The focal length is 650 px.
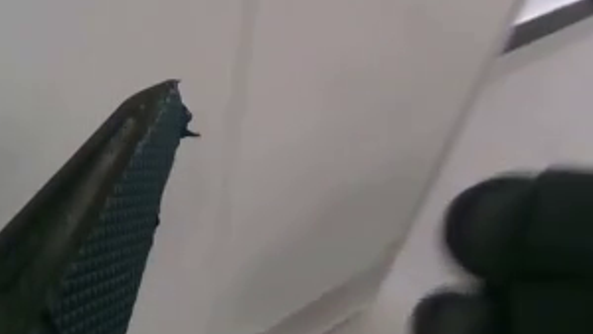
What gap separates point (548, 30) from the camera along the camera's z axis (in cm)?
155.8

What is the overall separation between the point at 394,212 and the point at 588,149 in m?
0.888

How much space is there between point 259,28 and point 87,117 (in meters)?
0.109

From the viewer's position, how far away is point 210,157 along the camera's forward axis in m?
0.426

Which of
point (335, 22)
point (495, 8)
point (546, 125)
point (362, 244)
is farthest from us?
point (546, 125)

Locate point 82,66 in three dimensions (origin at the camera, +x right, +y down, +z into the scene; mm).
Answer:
(-103, -49, 324)

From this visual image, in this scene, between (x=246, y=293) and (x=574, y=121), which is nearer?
(x=246, y=293)

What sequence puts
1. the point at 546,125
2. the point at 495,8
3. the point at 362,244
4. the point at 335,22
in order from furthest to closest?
the point at 546,125 > the point at 362,244 > the point at 495,8 > the point at 335,22

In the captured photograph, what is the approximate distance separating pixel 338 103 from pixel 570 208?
0.206 m

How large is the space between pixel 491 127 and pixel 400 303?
57.1 cm

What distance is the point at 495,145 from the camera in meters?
1.353

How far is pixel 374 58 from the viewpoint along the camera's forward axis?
48.2 centimetres

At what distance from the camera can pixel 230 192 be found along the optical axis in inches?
18.36

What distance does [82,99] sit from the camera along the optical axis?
1.099 feet

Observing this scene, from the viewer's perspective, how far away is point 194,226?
1.514 feet

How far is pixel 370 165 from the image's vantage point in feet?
1.908

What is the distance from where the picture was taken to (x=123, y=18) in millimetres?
321

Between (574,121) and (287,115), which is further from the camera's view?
(574,121)

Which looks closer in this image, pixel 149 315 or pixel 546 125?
pixel 149 315

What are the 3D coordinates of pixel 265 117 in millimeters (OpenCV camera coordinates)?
(-20, -33, 441)

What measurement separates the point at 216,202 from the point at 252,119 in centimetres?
6.9

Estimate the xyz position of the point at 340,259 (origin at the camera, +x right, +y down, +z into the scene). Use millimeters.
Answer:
(48, 97, 684)

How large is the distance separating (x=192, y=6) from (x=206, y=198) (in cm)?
15.2
